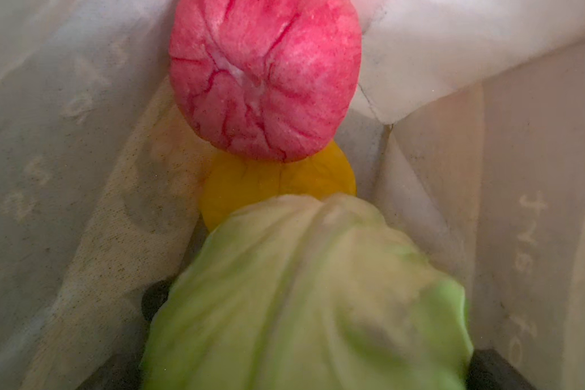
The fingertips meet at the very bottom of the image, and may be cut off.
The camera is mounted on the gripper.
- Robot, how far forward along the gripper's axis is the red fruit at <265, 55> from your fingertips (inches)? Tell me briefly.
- Close to 1.7 inches.
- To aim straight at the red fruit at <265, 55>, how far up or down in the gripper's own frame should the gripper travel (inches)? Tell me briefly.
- Estimate: 2.5 inches up.
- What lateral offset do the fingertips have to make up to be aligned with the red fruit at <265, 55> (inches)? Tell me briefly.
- 0.3 inches left.
